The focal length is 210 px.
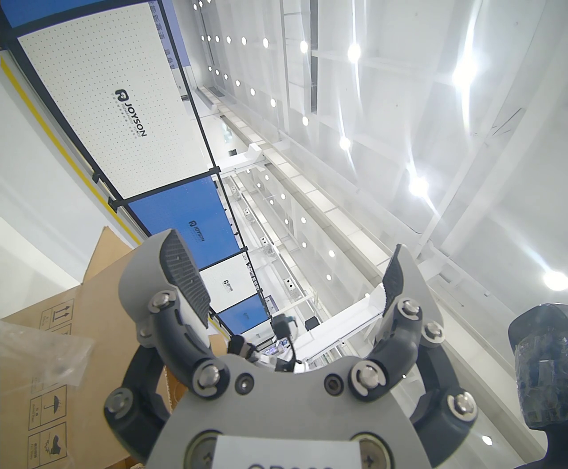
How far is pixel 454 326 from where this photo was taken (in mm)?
5738

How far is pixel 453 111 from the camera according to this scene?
14.721 ft

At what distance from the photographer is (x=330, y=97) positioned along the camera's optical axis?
285.38 inches

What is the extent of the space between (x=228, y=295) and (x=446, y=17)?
7.034 metres

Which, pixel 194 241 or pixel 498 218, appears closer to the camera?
pixel 194 241

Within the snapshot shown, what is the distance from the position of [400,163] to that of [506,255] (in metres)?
3.483

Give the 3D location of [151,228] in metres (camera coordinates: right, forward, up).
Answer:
(-1.710, 2.558, 0.086)

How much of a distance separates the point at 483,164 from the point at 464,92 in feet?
5.254

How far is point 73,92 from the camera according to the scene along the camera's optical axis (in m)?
1.517

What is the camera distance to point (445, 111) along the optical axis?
4625 millimetres

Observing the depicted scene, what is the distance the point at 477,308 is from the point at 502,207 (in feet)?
9.772

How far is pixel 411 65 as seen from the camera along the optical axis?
4.722 meters

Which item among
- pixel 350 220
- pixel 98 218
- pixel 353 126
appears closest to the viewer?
pixel 98 218

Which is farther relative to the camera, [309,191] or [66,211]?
[309,191]

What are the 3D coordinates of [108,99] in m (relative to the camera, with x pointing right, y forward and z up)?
(-1.516, 1.653, 1.131)

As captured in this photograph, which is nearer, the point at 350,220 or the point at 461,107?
the point at 461,107

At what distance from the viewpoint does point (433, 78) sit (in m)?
4.472

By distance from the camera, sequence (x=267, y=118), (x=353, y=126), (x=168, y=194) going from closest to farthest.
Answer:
1. (x=168, y=194)
2. (x=353, y=126)
3. (x=267, y=118)

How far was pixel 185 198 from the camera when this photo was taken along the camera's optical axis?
251.3 cm

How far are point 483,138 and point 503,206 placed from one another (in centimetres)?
152.3

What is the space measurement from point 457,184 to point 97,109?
6642mm

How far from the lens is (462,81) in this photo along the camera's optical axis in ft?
13.264

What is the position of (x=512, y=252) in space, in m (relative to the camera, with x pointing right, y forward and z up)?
(4.940, 4.377, -0.392)
